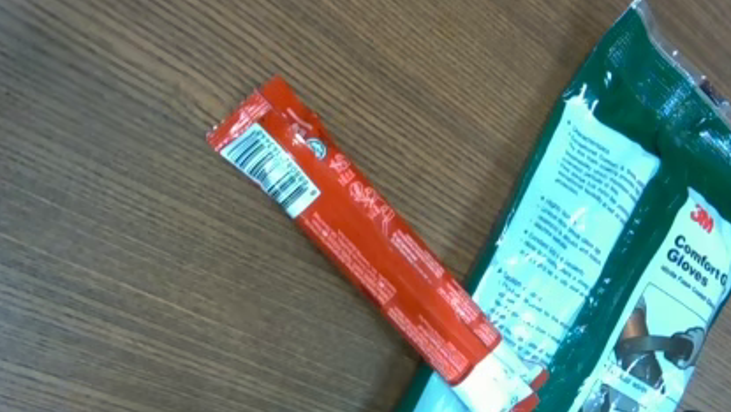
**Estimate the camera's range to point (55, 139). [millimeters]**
Estimated at 176 millimeters.

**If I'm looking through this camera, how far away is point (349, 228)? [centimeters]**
About 19.8 centimeters.

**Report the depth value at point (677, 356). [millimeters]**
Point (677, 356) sits about 248 millimeters away.

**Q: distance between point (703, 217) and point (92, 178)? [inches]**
Close to 9.7 inches.

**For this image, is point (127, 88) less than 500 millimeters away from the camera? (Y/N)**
Y

